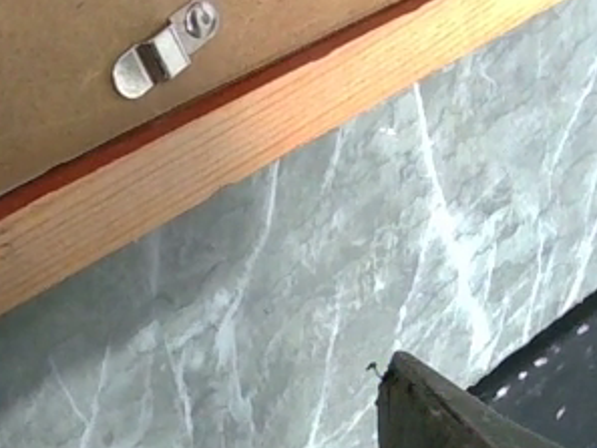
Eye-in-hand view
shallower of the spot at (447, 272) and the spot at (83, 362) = The spot at (83, 362).
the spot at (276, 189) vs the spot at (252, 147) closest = The spot at (252, 147).
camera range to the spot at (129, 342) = 17.0 cm.
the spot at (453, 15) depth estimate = 17.8 cm.
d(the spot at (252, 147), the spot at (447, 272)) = 9.9 cm.
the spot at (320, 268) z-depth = 20.2 cm.
